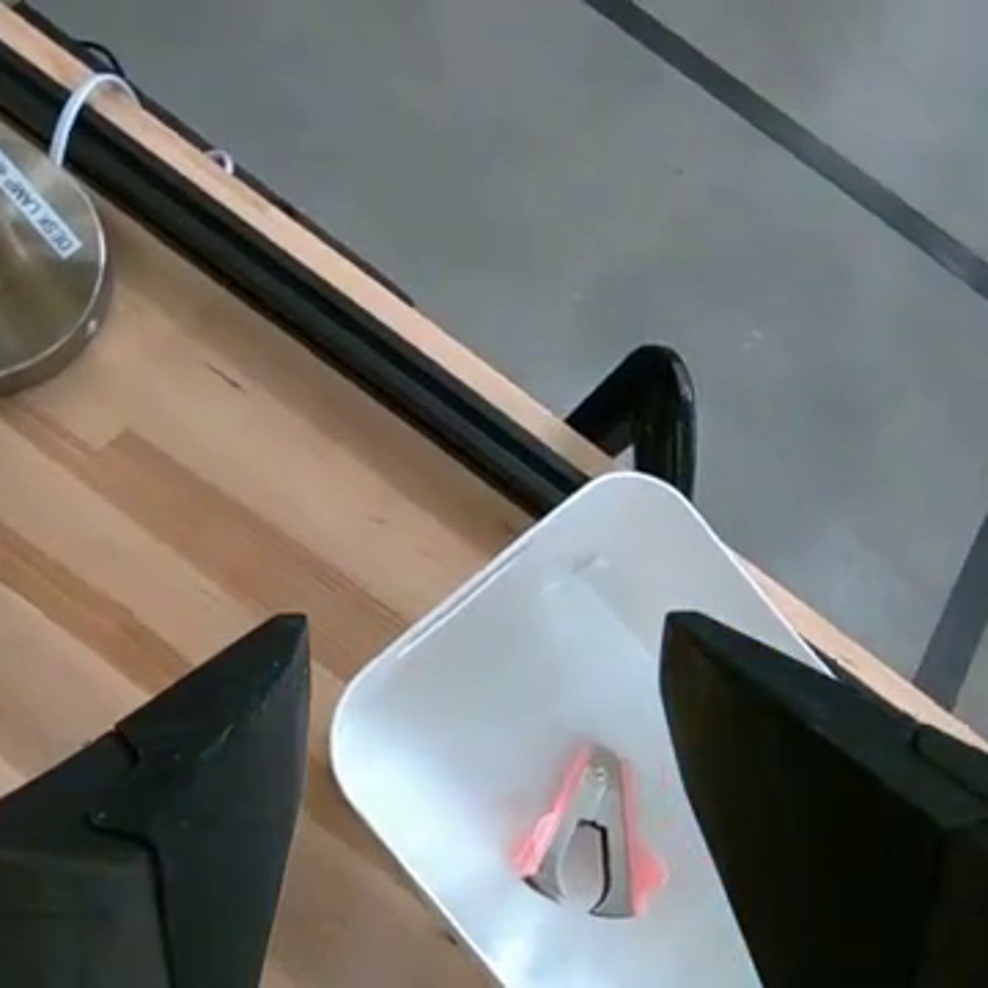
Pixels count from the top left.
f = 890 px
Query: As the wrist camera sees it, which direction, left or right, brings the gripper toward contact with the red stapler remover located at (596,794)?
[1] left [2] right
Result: [2]
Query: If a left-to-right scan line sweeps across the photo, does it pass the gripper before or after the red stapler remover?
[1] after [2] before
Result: [2]
